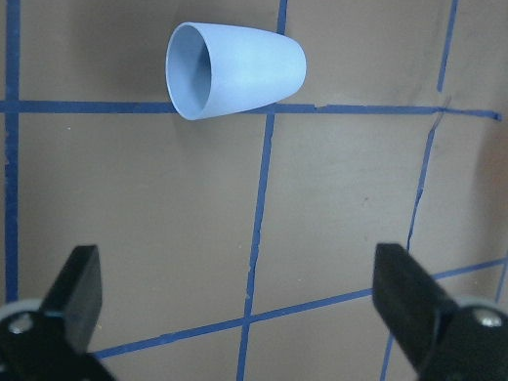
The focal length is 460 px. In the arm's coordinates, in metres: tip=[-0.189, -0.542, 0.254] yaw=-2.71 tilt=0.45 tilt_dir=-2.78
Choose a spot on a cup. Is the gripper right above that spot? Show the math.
Cup: at (225, 68)
Where the gripper would land: (90, 127)
Gap right in the image ≈ 0.089 m
Gap up in the image ≈ 0.050 m
Image right, in the arm's axes = (cos(yaw), sin(yaw)) = (cos(-2.71), sin(-2.71)) = (-0.908, -0.418)
Image up, in the arm's axes = (-sin(yaw), cos(yaw)) = (0.418, -0.908)
Move = gap right × image right + gap up × image up = 0.089 × (-0.908, -0.418) + 0.050 × (0.418, -0.908) = (-0.060, -0.083) m
Goal = tip + move = (-0.189, -0.542) + (-0.060, -0.083) = (-0.249, -0.625) m
Distance to move = √((-0.060)² + (-0.083)²) = 0.102 m
Lined up (within 0.02 m)? 0.102 ≥ 0.02, so no
